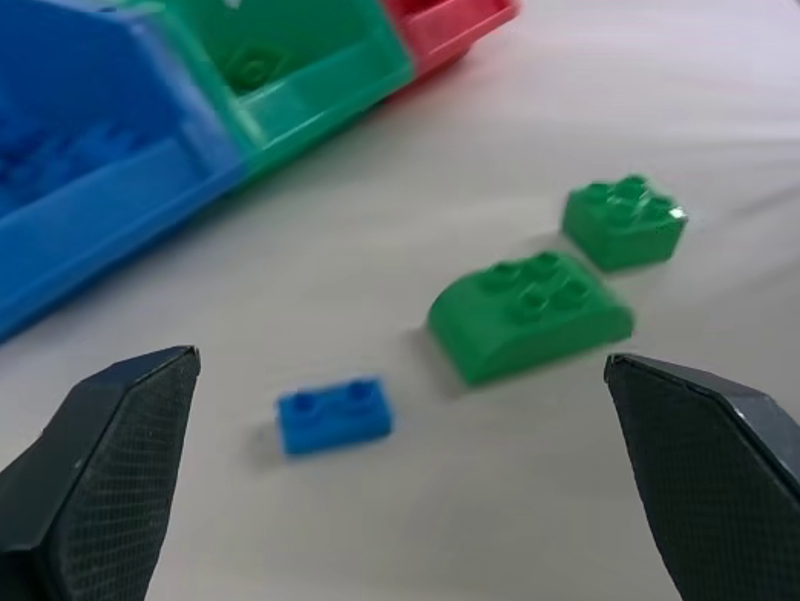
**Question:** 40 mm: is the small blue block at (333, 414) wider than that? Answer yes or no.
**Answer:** no

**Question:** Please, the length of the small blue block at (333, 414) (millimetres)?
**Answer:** 32 mm

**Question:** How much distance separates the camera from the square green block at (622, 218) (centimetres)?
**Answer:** 22.1 cm

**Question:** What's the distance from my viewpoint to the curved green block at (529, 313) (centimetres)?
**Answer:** 18.2 cm

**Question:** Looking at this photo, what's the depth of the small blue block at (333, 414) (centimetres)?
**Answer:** 17.1 cm

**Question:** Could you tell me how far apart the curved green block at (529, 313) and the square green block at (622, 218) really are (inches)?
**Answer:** 2.7 in

